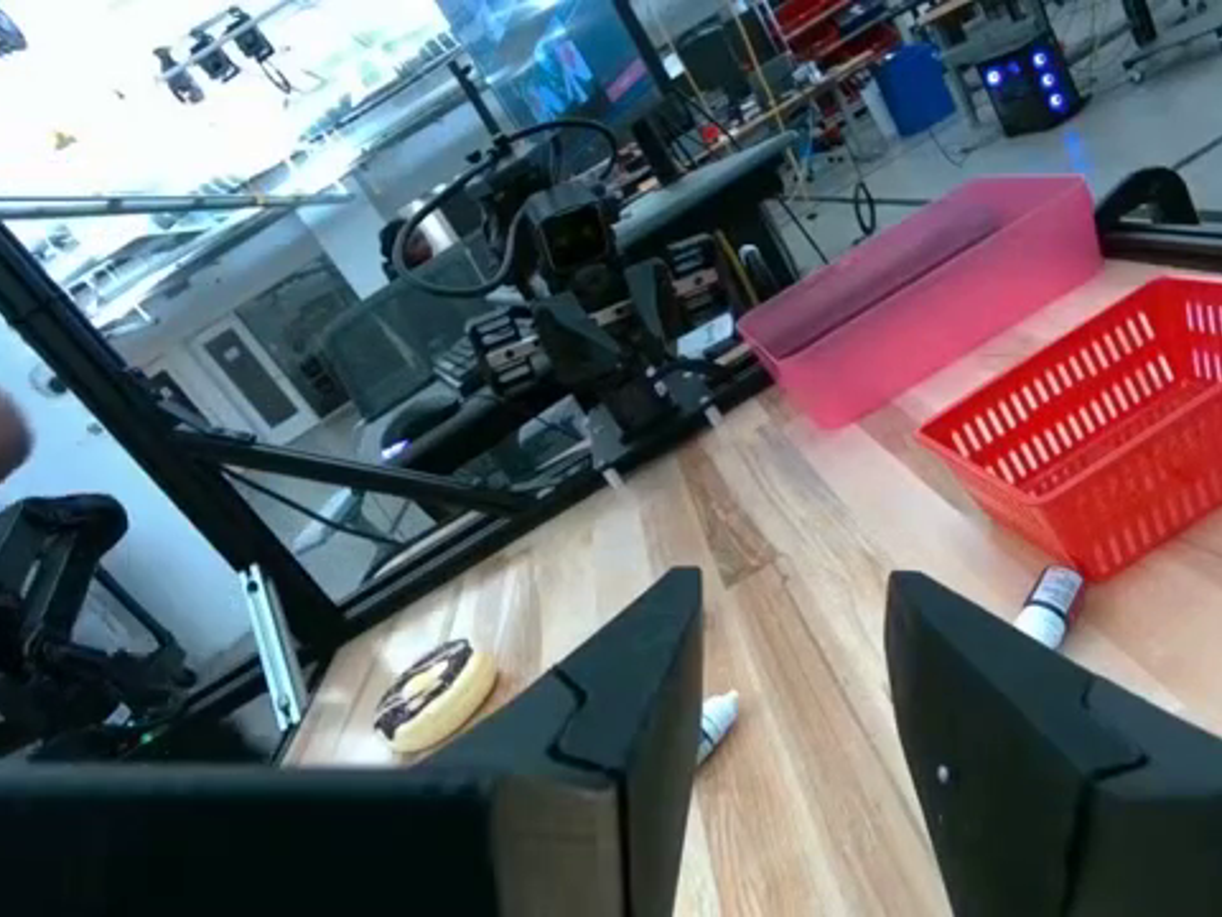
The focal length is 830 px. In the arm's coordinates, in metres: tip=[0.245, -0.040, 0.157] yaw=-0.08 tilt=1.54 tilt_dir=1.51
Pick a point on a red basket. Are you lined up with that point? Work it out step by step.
Red basket: pixel (1213, 408)
Spot straight below the gripper: below the picture
Gap right in the picture ≈ 0.136 m
Gap up in the picture ≈ 0.209 m
Picture right, in the arm's axes = (cos(yaw), sin(yaw)) = (cos(-0.08), sin(-0.08)) = (0.997, -0.080)
Picture up, in the arm's axes = (-sin(yaw), cos(yaw)) = (0.080, 0.997)
Move = gap right * picture right + gap up * picture up = 0.136 * (0.997, -0.080) + 0.209 * (0.080, 0.997) = (0.152, 0.197) m
Target = tip + move = (0.245, -0.040) + (0.152, 0.197) = (0.397, 0.157) m
Length of the move = sqrt(0.152^2 + 0.197^2) = 0.249 m
Lined up (within 0.02 m)? 0.249 >= 0.02, so no
